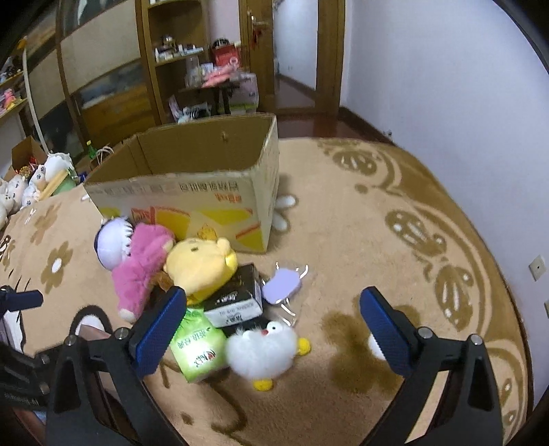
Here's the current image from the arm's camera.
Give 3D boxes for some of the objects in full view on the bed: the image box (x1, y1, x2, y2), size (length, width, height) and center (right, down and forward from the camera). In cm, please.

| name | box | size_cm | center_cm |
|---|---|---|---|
| white fluffy plush toy | [225, 321, 311, 391] | [6.2, 4.9, 4.5] | [-0.6, 10.6, 15.2] |

